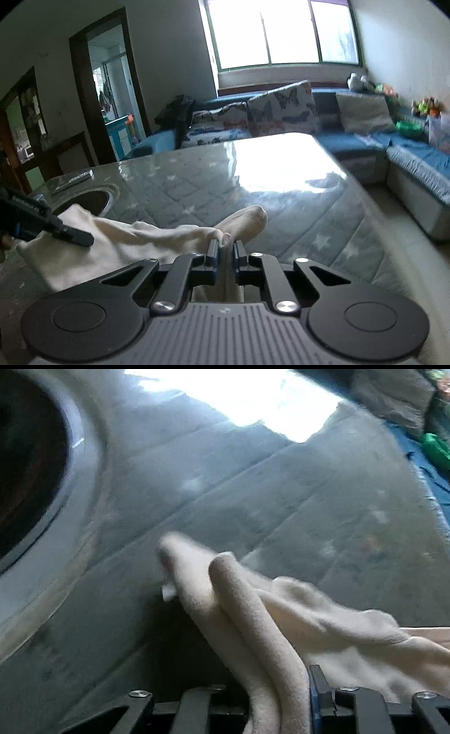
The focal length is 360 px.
<question>Which object, pixel (387, 419) or pixel (32, 537), has more distance to the camera?</question>
<answer>pixel (387, 419)</answer>
<question>I'm trying to figure out if pixel (350, 704) or pixel (211, 540) is closer to the camera. Which?</question>
<answer>pixel (350, 704)</answer>
<question>Range to pixel (10, 448)?</question>
<answer>approximately 0.20m</answer>
